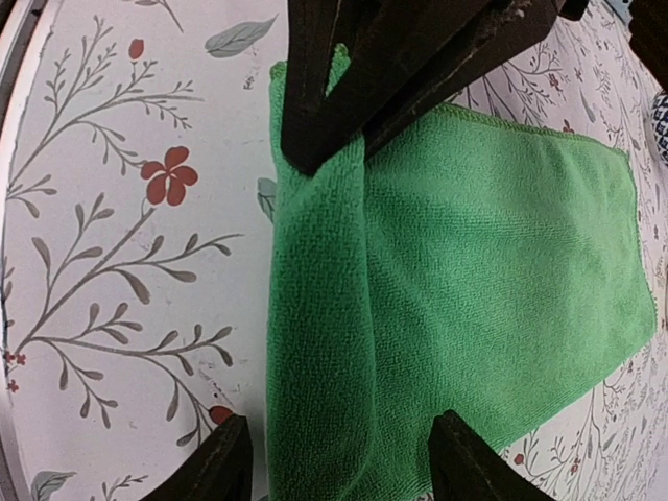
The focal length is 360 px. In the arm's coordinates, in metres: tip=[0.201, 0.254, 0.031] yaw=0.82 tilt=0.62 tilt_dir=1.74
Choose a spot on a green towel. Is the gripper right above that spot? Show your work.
Green towel: at (460, 273)
Going straight down, the gripper lands at: (333, 422)
Offset right in the image ~ 0.064 m
Offset up in the image ~ 0.043 m
Image right, in the arm's axes = (cos(yaw), sin(yaw)) = (cos(0.82), sin(0.82)) = (0.682, 0.731)
Image up, in the arm's axes = (-sin(yaw), cos(yaw)) = (-0.731, 0.682)
Move = offset right * image right + offset up * image up = 0.064 * (0.682, 0.731) + 0.043 * (-0.731, 0.682) = (0.012, 0.076) m
Target = tip + move = (0.201, 0.254) + (0.012, 0.076) = (0.213, 0.330) m
Length of the move = sqrt(0.012**2 + 0.076**2) = 0.077 m
Lined up (within 0.02 m)? 0.077 >= 0.02, so no
